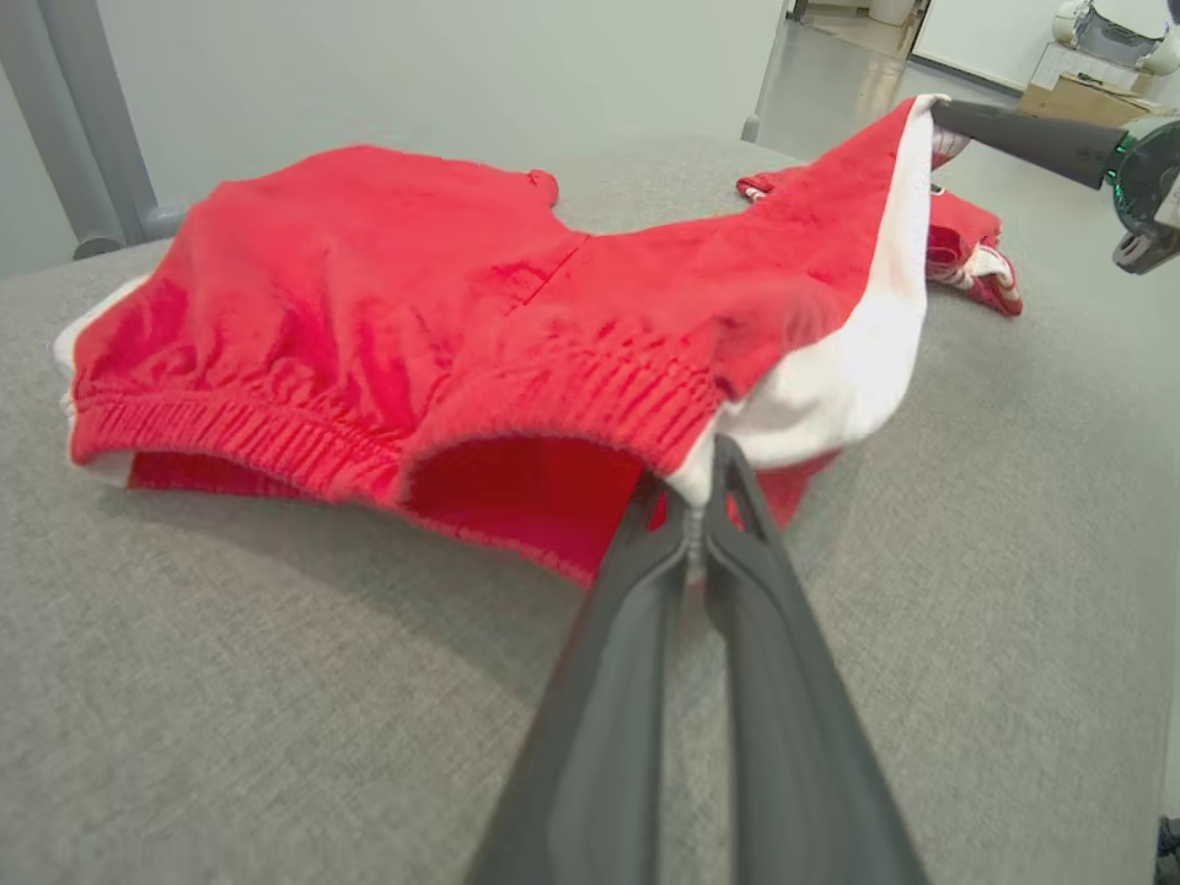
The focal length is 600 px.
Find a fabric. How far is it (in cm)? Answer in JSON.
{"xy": [417, 354], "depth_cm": 18.0}
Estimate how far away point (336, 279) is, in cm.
20.1
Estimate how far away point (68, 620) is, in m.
0.140
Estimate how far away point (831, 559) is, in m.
0.208
